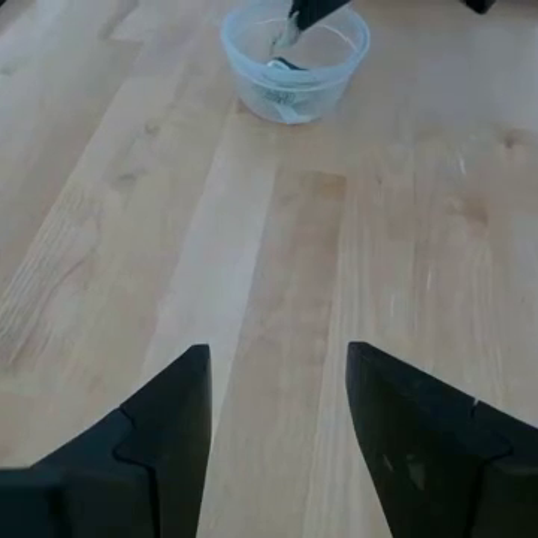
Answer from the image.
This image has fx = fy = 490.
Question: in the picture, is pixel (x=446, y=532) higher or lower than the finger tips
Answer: Lower.

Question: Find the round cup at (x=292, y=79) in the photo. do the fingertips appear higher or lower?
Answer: Lower.

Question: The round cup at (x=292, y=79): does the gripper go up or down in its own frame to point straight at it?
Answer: Up.

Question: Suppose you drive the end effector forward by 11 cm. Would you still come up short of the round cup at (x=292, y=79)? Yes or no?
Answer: Yes.

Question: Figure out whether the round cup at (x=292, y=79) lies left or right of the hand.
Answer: Right.

